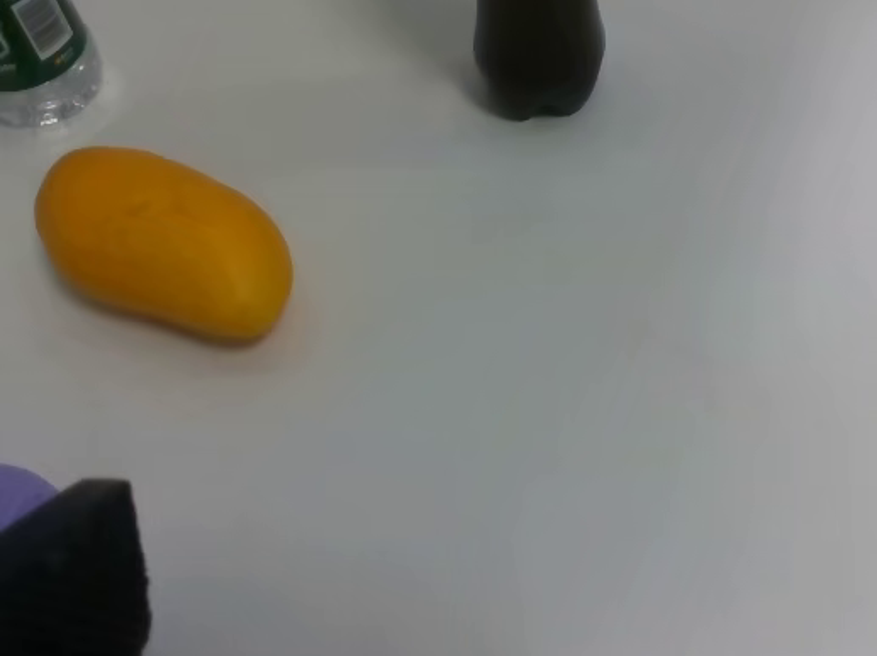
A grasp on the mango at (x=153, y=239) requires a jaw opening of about 63 mm.
